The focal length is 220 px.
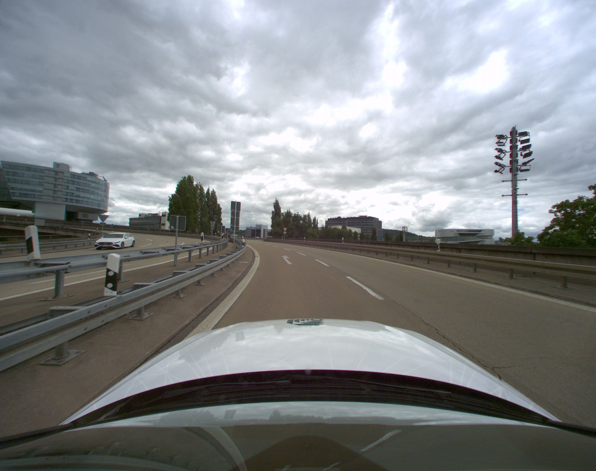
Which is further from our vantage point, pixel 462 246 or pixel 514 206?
pixel 514 206

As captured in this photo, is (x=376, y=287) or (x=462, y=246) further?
(x=462, y=246)

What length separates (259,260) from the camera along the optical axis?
46.2 ft

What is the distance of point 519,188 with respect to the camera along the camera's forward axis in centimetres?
2314

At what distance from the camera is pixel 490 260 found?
755 centimetres

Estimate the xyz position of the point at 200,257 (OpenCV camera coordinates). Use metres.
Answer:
(-4.79, 1.10, 10.49)

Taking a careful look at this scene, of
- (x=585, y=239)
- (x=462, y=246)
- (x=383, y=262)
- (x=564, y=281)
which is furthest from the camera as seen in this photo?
(x=585, y=239)

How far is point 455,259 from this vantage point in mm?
8967

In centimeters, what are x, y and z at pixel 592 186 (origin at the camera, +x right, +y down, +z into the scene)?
(1912, -311, 1466)

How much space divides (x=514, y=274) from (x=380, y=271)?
4.31 metres

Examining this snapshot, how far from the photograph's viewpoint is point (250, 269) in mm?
10324

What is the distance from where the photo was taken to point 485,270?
28.4ft

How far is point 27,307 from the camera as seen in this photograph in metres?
3.41

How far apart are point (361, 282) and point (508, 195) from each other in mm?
26454

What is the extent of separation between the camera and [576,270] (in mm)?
5293

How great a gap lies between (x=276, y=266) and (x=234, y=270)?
2.43 meters

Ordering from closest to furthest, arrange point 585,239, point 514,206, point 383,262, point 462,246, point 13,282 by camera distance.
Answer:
point 13,282
point 462,246
point 383,262
point 585,239
point 514,206

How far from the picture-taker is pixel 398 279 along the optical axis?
7.55 meters

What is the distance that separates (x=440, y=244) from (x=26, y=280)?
1402cm

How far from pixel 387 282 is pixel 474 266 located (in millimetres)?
4122

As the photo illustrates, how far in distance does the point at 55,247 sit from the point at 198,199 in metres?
57.7

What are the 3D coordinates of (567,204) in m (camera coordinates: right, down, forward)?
(17.42, -1.94, 14.66)

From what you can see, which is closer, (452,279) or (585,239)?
(452,279)
